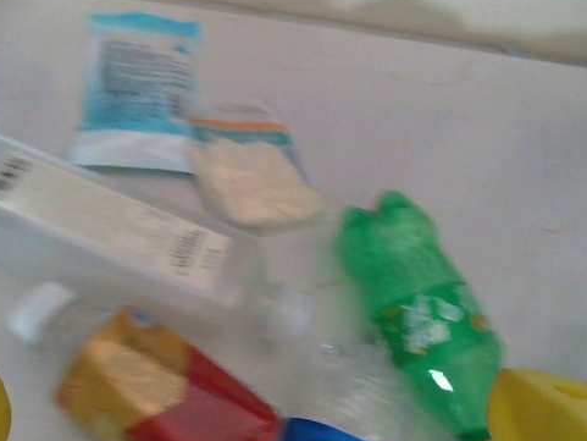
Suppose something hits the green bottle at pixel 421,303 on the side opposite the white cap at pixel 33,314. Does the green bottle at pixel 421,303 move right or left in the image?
left
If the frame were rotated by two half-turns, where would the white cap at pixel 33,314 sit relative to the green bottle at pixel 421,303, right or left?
left
